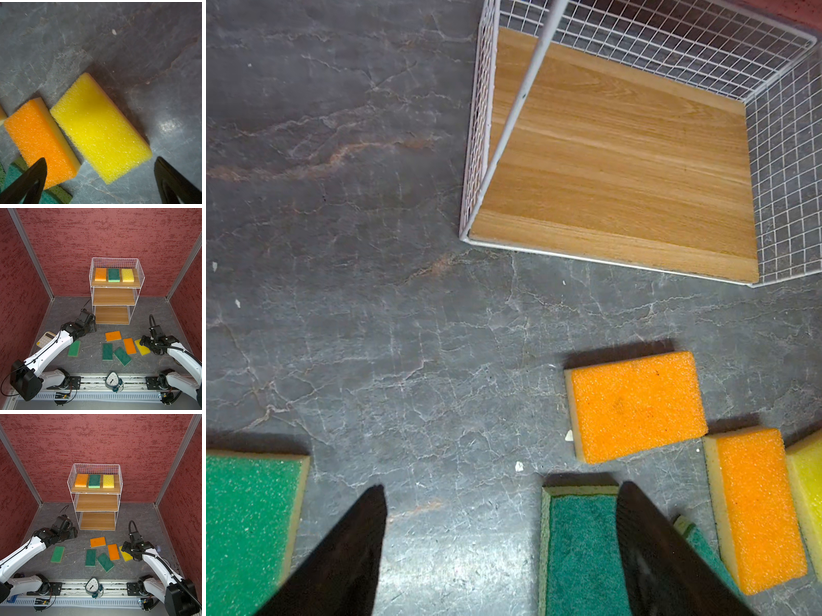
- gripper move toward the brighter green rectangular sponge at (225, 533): 16 cm left / 12 cm down / 7 cm forward
